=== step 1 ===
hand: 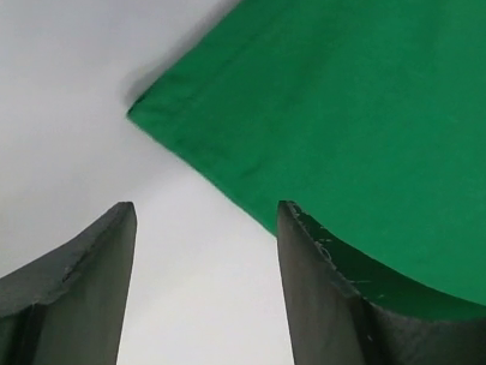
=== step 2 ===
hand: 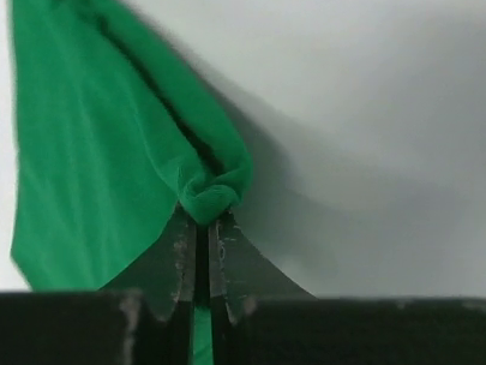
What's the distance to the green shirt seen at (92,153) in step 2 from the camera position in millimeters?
Around 204 mm
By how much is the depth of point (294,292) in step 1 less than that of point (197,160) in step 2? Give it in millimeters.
36 mm
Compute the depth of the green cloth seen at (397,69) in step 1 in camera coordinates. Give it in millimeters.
Around 216 mm
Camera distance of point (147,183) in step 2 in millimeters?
Around 182 mm
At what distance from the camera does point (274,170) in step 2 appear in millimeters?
Around 168 mm
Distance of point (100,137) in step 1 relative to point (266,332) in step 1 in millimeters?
Around 151 mm
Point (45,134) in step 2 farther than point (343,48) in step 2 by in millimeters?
Around 104 mm
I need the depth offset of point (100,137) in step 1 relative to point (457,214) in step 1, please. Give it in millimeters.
Around -77 mm
